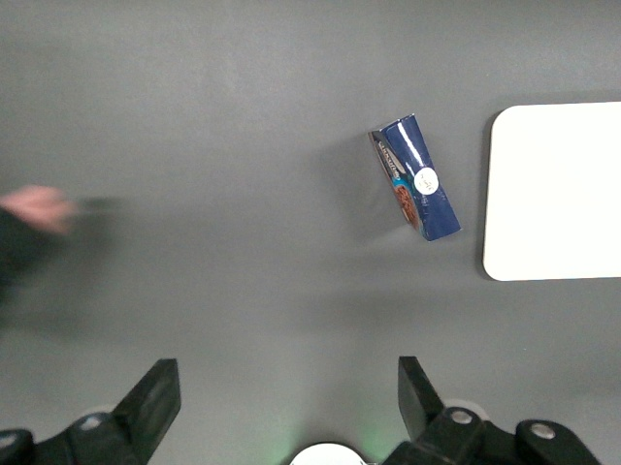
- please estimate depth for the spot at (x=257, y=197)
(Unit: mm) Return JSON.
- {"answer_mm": 488}
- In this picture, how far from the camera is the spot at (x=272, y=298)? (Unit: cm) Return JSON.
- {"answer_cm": 53.3}
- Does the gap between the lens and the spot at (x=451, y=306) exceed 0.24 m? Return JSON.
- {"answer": true}
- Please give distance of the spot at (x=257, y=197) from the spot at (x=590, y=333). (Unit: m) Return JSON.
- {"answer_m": 0.531}
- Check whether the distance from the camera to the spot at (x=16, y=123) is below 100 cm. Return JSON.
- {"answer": true}
